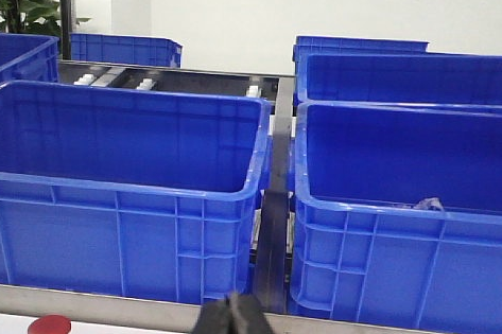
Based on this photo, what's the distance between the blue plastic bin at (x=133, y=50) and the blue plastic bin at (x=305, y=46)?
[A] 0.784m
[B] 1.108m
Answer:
A
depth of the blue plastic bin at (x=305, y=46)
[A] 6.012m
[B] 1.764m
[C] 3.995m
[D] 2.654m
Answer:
B
